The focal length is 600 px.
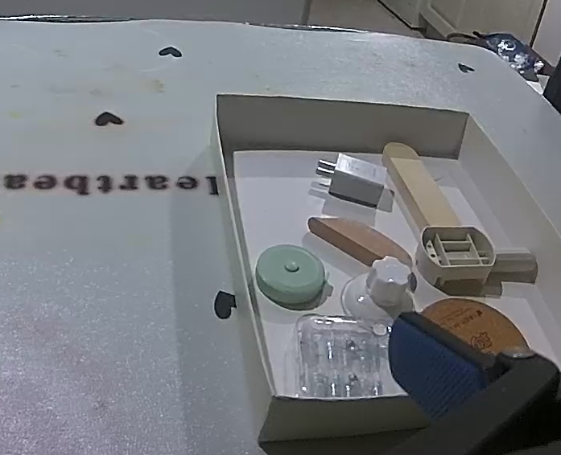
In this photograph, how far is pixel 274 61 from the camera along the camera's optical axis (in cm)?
72.1

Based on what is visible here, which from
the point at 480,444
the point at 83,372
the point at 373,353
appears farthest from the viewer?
the point at 373,353

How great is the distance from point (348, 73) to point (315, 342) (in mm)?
426

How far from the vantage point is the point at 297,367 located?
0.382m

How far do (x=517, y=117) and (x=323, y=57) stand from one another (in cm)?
26.7

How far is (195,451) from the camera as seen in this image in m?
0.328

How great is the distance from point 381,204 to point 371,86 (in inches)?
9.25

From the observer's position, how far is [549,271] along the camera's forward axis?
472 millimetres

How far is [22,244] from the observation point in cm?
41.7

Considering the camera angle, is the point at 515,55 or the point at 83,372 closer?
the point at 83,372

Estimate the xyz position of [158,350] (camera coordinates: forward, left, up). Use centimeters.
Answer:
(37.7, 7.7, -8.0)

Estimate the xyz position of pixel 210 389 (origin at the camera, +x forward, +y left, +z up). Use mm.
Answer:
(362, 41, -101)

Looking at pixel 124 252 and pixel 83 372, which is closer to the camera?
pixel 83 372

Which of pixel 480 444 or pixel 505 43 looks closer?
pixel 480 444

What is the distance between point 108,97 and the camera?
592 mm

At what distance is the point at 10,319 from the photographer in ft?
1.200

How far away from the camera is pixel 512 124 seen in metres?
0.715

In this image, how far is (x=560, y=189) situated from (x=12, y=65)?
2.068 ft

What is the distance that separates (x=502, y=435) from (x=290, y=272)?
35.1cm

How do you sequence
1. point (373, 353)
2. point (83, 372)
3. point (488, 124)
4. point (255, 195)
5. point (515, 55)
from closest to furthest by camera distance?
point (83, 372) → point (373, 353) → point (255, 195) → point (488, 124) → point (515, 55)

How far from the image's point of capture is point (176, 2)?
132.7 cm

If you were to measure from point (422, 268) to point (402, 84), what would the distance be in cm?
34.5

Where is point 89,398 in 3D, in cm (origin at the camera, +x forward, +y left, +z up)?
(33.8, 11.1, -10.4)
